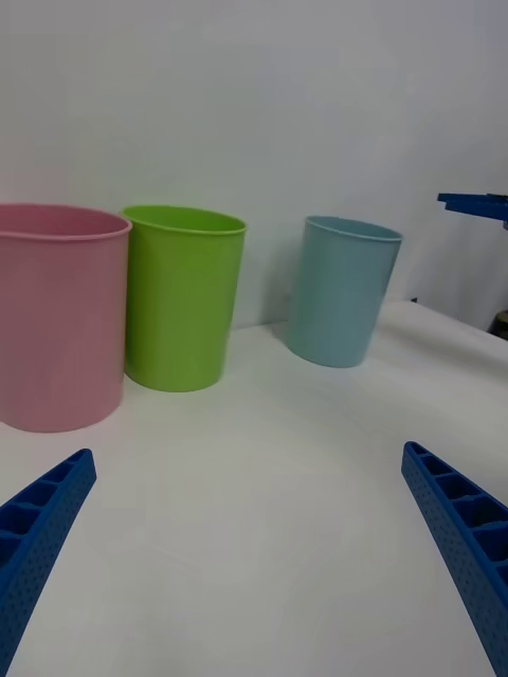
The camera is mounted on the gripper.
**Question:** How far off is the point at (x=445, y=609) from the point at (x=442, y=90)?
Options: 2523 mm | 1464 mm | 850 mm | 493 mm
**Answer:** 850 mm

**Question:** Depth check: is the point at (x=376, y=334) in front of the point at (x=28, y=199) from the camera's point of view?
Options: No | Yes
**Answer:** No

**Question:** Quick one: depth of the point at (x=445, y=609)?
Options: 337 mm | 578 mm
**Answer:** 337 mm

